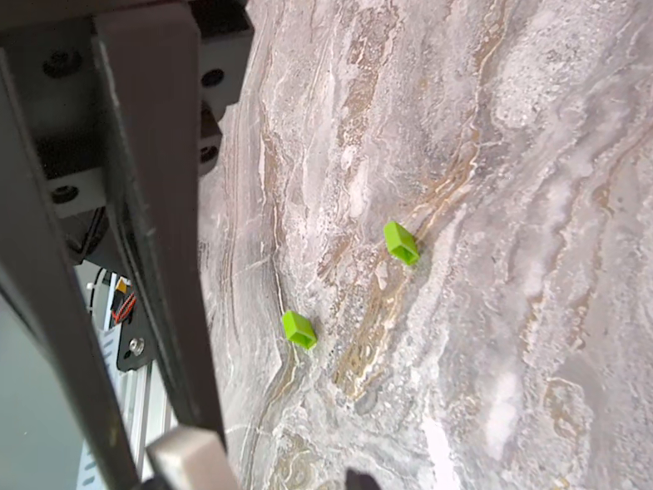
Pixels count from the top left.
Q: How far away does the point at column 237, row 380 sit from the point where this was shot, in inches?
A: Approx. 14.8 in.
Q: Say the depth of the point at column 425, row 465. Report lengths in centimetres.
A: Approx. 27.2 cm.
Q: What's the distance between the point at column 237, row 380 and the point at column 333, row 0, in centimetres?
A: Approx. 30.1 cm.
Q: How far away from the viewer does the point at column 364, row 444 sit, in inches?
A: Approx. 11.7 in.
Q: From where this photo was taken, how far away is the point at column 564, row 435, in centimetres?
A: Approx. 24.1 cm.
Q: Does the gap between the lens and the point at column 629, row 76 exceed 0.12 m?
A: Yes.
